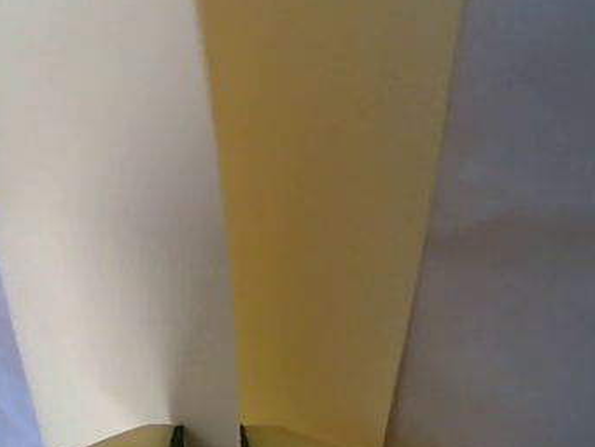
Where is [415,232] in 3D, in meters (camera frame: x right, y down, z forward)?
(0.012, 0.001, 0.077)

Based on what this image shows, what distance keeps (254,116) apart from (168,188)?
0.70 inches

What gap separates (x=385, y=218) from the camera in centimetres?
7.8

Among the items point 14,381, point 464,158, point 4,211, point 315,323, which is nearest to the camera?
point 464,158

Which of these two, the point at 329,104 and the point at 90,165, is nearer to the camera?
the point at 329,104

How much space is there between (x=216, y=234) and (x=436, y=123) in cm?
3.3

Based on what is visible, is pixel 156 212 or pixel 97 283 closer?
pixel 156 212

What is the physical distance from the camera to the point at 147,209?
99 mm

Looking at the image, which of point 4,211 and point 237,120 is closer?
point 237,120

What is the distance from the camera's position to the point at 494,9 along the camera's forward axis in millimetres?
62

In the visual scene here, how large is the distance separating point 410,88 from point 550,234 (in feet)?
0.06

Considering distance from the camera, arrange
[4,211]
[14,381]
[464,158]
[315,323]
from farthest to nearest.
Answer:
[14,381] → [4,211] → [315,323] → [464,158]

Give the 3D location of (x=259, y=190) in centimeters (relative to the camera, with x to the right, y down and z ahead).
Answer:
(-0.5, -0.4, 8.8)

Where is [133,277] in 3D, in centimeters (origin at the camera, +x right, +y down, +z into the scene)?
(-2.6, 0.9, 10.8)

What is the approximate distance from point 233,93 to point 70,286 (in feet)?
0.21

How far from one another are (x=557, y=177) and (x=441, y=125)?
12 mm

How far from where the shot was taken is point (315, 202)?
0.08 m

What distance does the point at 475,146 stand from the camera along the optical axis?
68 mm

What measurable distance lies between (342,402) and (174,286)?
0.03 metres

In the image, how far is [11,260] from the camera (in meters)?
0.15

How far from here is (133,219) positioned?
0.10 meters

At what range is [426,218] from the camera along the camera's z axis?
0.247 ft

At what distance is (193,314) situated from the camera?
0.10 m
